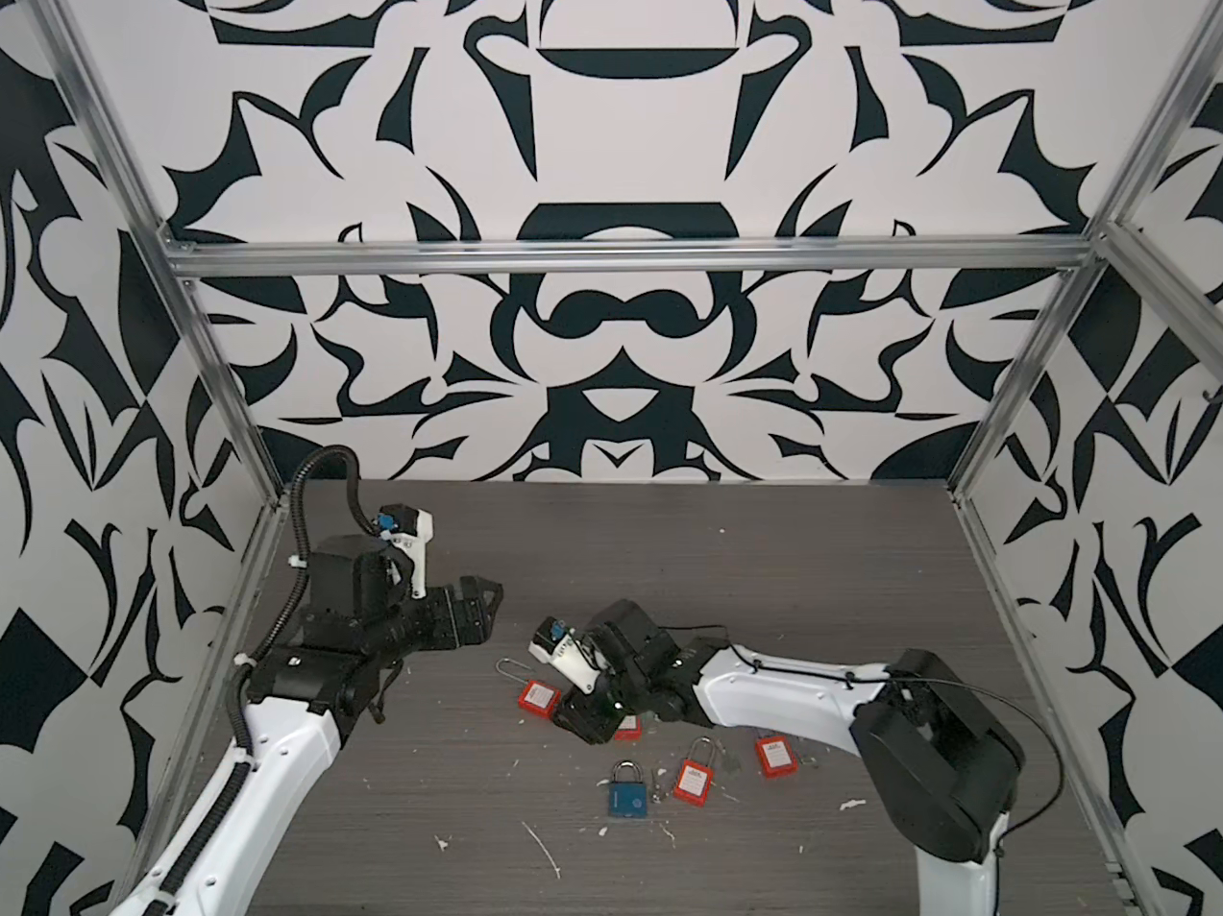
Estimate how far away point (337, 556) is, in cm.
59.3
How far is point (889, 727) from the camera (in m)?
0.51
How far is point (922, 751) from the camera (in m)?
0.51
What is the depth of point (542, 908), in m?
0.82
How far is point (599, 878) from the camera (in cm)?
84.4
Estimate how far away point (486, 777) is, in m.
0.92
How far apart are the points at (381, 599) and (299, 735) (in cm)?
14.8
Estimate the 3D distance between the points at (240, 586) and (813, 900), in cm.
95.4
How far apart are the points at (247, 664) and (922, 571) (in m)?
0.97
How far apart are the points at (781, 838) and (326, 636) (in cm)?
58.7
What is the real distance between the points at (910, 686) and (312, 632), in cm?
48.0
